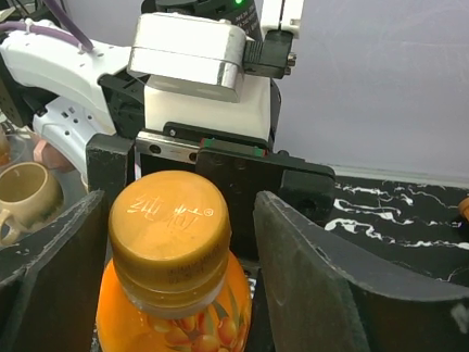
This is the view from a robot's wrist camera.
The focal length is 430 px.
The orange cap at (169, 228) has a depth from the camera of 13.0 cm.
